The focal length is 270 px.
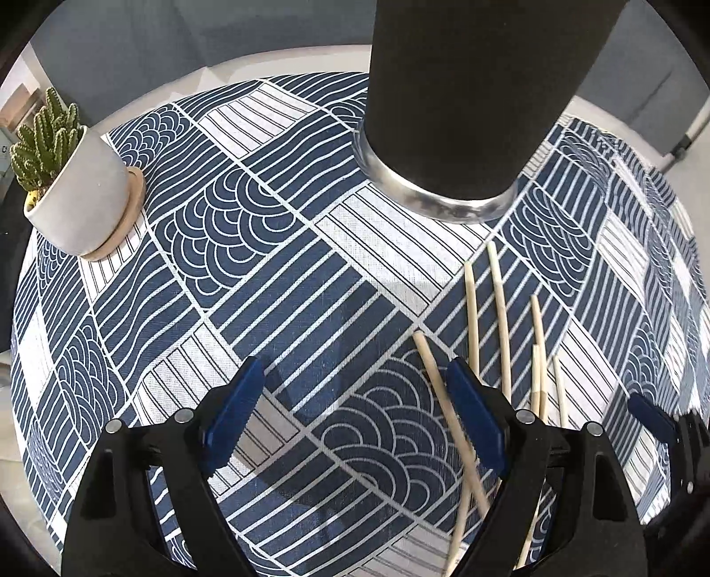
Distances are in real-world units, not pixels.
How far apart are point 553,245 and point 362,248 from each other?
13.0 centimetres

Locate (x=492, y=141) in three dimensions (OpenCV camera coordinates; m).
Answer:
(0.061, -0.066, 0.097)

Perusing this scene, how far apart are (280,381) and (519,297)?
13.4 cm

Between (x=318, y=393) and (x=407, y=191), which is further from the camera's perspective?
(x=407, y=191)

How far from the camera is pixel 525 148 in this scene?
101 mm

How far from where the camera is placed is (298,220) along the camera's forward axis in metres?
0.144

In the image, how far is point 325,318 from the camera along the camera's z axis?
0.420ft

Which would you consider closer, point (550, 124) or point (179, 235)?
point (550, 124)

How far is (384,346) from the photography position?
12.5 centimetres

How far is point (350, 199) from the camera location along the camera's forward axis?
0.149 m

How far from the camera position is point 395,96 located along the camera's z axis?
0.102 m

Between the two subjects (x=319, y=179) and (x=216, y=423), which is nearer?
(x=216, y=423)

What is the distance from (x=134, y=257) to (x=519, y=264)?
0.240m

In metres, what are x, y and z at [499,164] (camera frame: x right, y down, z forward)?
(0.072, -0.062, 0.112)

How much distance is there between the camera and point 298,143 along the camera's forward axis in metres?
0.162

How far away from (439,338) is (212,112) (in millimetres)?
240

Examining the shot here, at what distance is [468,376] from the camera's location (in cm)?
9.6

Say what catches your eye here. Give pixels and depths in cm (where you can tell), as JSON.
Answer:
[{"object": "table", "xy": [284, 284], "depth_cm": 13.2}, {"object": "potted cactus", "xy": [67, 164]}, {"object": "chopsticks", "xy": [499, 306], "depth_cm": 13.1}, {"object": "black cup", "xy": [471, 98], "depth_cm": 8.0}]
